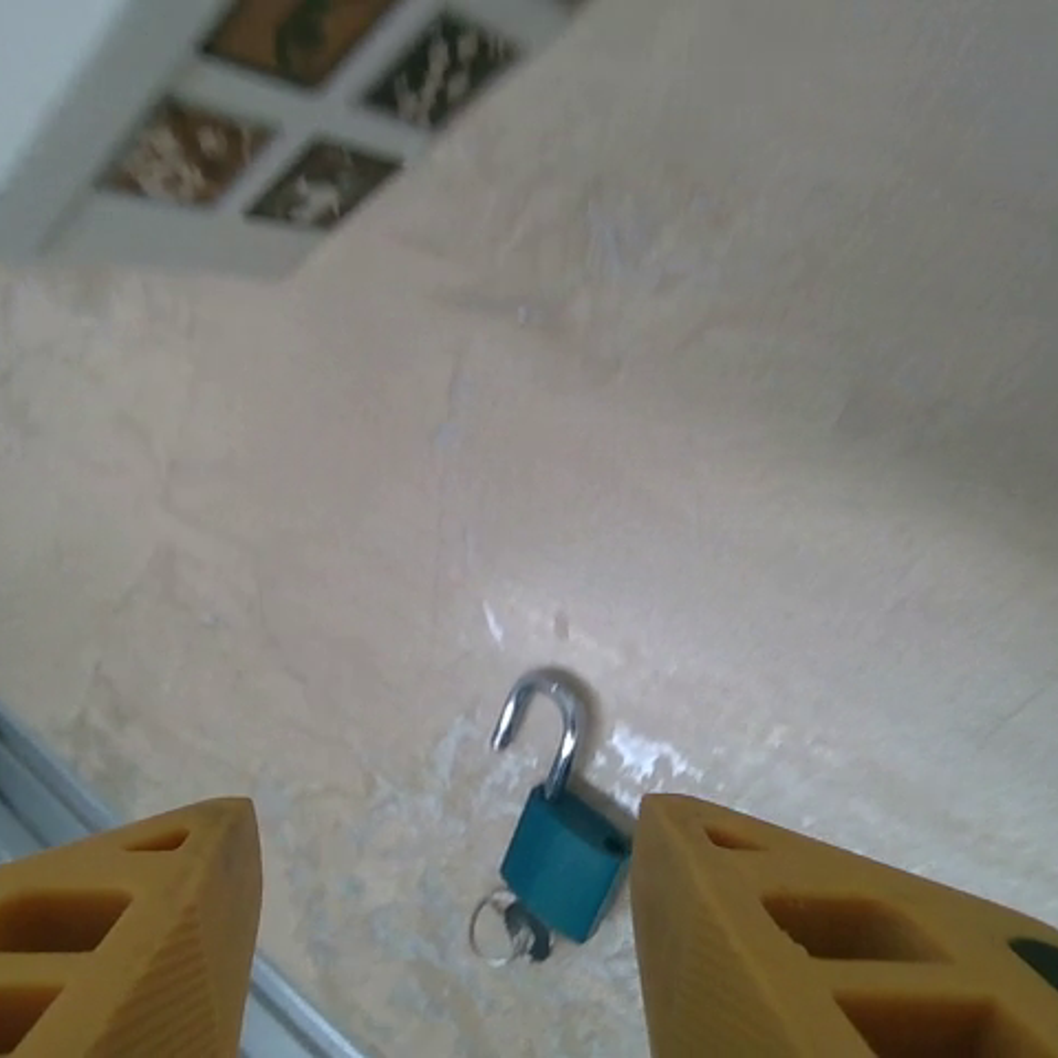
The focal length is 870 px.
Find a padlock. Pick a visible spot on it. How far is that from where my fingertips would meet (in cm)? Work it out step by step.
Where the fingertips would meet: pixel (448, 836), depth: about 9.4 cm
Padlock: pixel (567, 858), depth: about 18.1 cm
Forward = object depth - fingertip depth = 18.1 - 9.4 = 8.7 cm
Right of the fingertips: about 2.6 cm
Down from the fingertips: about 3.6 cm
Straight-line distance = sqrt(forward^2 + right^2 + down^2) = sqrt(8.7^2 + 2.6^2 + 3.6^2) = 9.8 cm
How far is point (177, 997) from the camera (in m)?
0.069
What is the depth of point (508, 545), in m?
0.194
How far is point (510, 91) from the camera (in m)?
0.180
